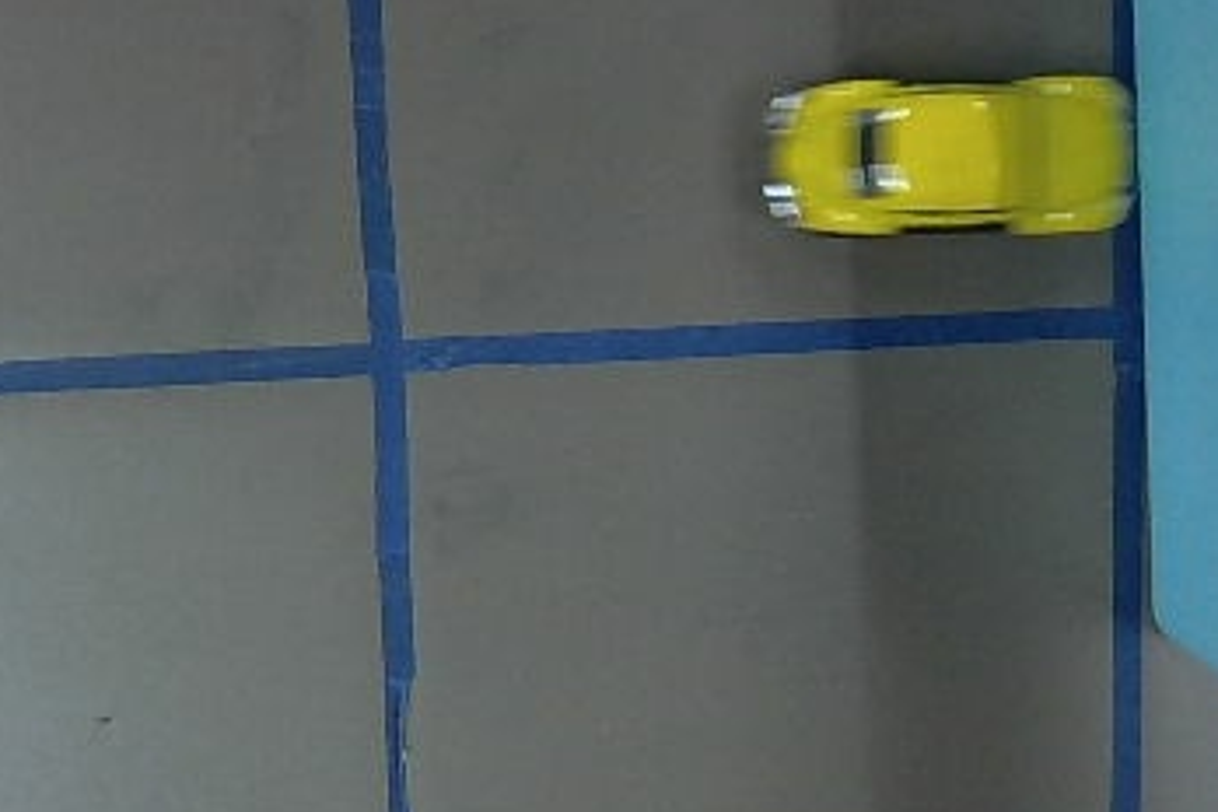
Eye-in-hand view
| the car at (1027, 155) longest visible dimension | 10.9 centimetres |
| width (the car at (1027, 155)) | 4.3 centimetres |
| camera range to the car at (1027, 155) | 49.4 centimetres |
